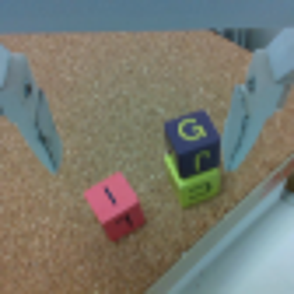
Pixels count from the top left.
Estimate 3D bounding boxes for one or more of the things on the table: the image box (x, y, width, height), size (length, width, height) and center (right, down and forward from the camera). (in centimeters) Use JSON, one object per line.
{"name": "red letter block", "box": [84, 172, 60, 70], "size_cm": [3.5, 3.5, 3.8], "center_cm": [-2.5, 5.2, 30.4]}

